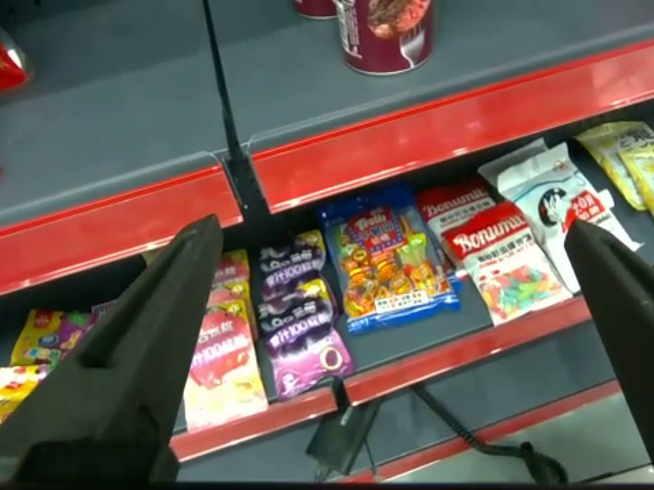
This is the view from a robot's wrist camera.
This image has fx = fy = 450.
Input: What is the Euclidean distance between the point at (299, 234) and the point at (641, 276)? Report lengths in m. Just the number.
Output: 0.675
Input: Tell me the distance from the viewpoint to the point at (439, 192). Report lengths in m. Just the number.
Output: 0.755
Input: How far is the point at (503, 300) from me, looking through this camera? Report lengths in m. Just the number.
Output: 0.622
